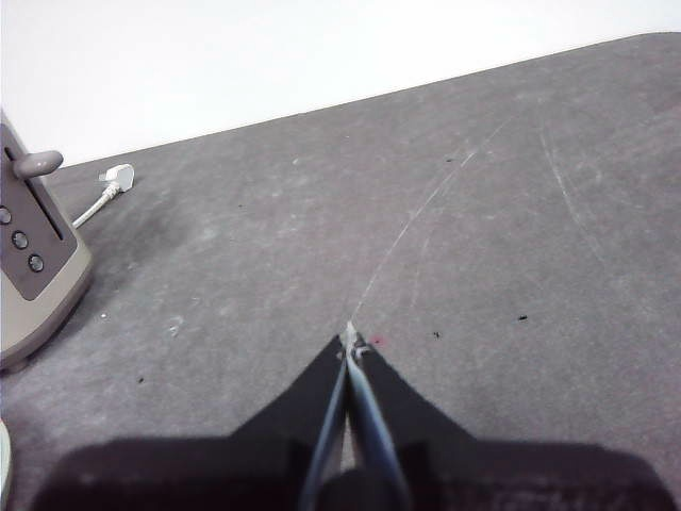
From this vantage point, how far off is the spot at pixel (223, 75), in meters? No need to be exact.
0.74

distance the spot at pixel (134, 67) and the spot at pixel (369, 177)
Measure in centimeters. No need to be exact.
46

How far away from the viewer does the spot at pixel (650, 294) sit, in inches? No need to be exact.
11

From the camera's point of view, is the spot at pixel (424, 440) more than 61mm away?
yes

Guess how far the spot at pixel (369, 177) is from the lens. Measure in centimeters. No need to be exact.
51

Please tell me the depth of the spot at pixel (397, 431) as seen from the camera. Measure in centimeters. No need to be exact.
8

